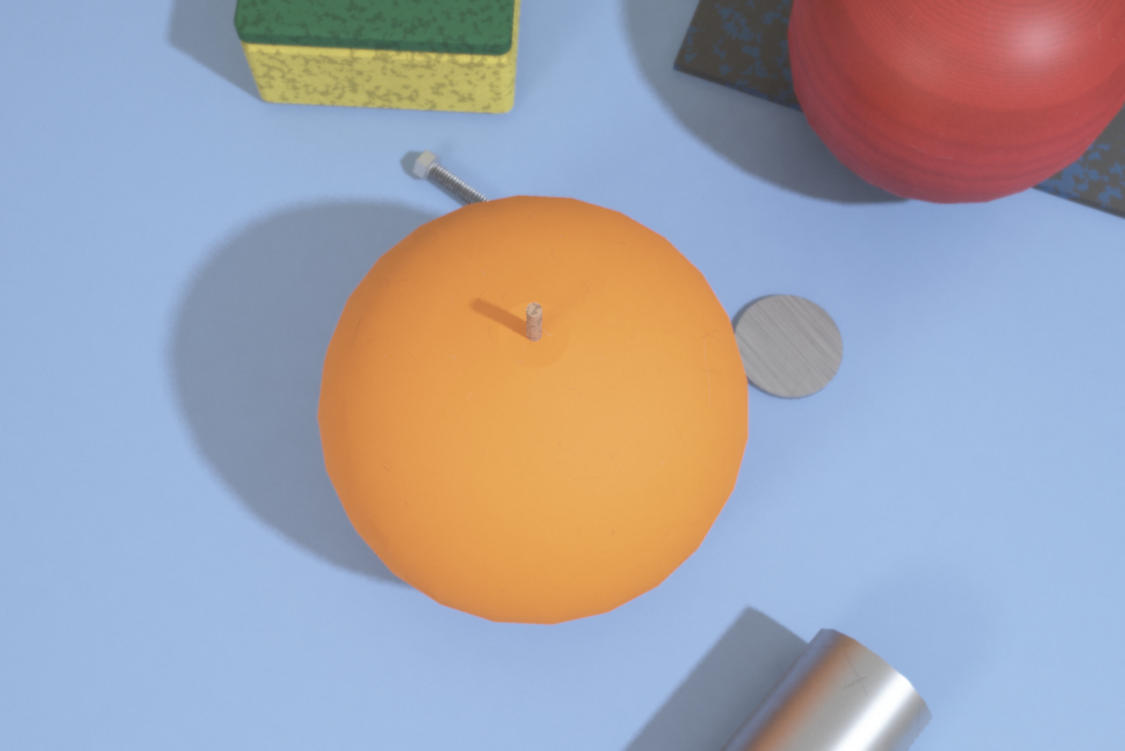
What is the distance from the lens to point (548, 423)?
0.197 meters

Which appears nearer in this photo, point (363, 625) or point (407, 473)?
point (407, 473)

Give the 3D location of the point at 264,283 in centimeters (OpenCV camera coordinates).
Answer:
(-6.9, -2.1, 28.4)

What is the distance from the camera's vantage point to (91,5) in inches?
12.18

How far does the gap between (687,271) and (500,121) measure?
9.9cm

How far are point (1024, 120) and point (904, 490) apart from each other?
82mm

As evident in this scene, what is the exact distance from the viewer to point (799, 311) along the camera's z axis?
0.282 meters

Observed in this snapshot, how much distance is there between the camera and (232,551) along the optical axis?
0.263 metres

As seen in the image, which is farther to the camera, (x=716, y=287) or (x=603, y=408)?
(x=716, y=287)

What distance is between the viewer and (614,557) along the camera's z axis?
20.7cm

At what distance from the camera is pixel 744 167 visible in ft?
0.975

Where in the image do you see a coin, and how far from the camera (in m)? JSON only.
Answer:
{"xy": [788, 346], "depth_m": 0.279}

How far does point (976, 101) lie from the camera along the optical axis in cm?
23.9

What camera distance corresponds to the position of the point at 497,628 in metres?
0.258

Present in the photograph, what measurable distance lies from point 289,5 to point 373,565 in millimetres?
125

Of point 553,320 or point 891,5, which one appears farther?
point 891,5

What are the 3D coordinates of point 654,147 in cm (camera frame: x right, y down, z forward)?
(2.2, -5.5, 29.9)

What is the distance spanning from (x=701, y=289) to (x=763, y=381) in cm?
6.2
